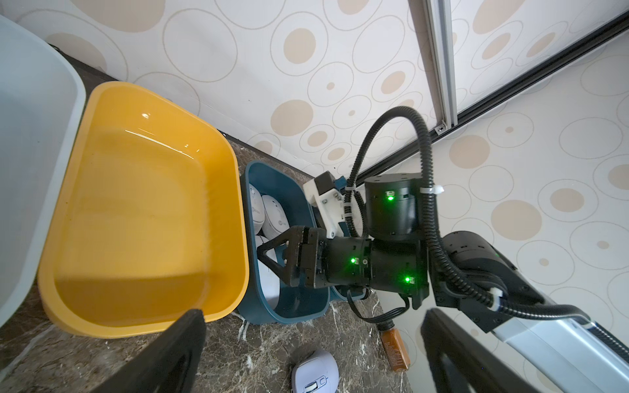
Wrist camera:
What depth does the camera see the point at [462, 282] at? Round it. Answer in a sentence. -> The estimated depth of the point at [462, 282] from the camera is 19 cm.
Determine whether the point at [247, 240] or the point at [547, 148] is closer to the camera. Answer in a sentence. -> In this photo, of the point at [247, 240] and the point at [547, 148], the one closer to the camera is the point at [247, 240].
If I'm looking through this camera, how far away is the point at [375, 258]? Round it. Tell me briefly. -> The depth of the point at [375, 258] is 24 cm.
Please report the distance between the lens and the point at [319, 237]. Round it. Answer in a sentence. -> From where the picture was taken, the point at [319, 237] is about 26 cm away.
